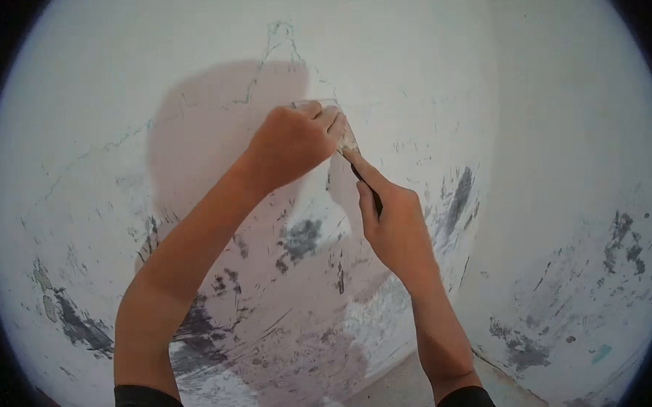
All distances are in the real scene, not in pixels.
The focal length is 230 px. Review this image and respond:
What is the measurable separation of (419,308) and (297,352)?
0.443 metres

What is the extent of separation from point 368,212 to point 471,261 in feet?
3.510

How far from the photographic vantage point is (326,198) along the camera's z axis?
15.17 inches

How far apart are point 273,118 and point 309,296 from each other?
1.228 ft

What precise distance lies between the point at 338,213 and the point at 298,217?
7.8 centimetres

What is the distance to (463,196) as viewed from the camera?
0.676 meters

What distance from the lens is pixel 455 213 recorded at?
26.72 inches

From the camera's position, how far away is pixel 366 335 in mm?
668

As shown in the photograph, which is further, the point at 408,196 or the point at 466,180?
the point at 466,180

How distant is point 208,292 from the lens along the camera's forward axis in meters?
0.327

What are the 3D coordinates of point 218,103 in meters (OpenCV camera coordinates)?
(-0.139, -0.129, 0.248)

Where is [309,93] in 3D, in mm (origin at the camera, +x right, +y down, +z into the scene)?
(-24, -159, 298)

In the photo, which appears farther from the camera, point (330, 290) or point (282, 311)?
point (330, 290)

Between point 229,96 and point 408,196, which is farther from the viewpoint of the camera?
point 229,96

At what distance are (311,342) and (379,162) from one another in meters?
0.492

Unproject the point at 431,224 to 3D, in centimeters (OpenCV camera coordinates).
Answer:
(31.0, 6.1, 61.1)

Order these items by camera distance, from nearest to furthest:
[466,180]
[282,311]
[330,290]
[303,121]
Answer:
[303,121] < [282,311] < [330,290] < [466,180]

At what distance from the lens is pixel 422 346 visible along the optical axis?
25.6cm

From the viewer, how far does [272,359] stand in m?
0.473

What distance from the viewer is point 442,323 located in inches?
8.61

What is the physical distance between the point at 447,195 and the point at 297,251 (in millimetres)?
483

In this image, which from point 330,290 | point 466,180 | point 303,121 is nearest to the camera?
point 303,121

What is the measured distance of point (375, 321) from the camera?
655 millimetres
